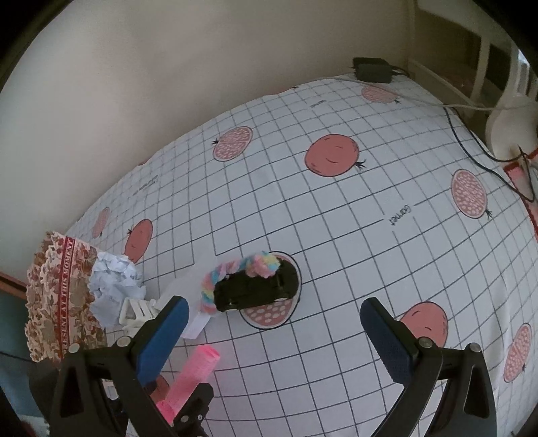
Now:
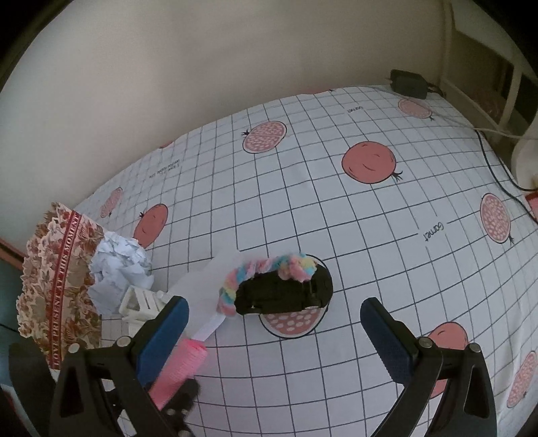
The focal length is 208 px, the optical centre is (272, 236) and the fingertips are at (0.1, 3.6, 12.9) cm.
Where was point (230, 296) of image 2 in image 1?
[208, 296]
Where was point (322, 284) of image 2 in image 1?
[289, 277]
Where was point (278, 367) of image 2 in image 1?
[262, 356]
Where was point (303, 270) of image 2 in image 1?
[266, 266]
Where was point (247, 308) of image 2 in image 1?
[225, 305]
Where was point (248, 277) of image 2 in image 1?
[221, 278]
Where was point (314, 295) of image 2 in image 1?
[282, 288]
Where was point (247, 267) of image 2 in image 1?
[219, 269]
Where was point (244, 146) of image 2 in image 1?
[215, 155]
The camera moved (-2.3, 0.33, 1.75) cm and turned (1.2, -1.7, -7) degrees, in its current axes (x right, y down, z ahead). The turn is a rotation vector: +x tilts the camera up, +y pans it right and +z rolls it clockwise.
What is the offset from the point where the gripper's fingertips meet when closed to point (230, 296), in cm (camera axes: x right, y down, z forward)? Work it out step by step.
Match in image 1: (208, 296)
Lens distortion: too large to triangulate
Depth by eye ~ 14.1 cm
Right of the camera ~ -3.0 cm
Down from the camera ~ 4.2 cm
Offset = (right, down, depth) - fingertips = (-3.0, 4.2, 14.1) - (0.1, 3.6, 12.9) = (-3.1, 0.6, 1.2) cm
Between the fingers? maybe
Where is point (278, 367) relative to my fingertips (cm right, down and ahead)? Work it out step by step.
Match in image 1: (262, 356)
Lens distortion: too large to triangulate
Depth by eye ~ 14.5 cm
Right of the camera ~ 0.5 cm
Down from the camera ~ 10.7 cm
Offset = (right, down, depth) - fingertips = (0.5, 10.7, 14.5) - (0.1, 3.6, 12.9) = (0.4, 7.1, 1.6) cm
Between the fingers? no
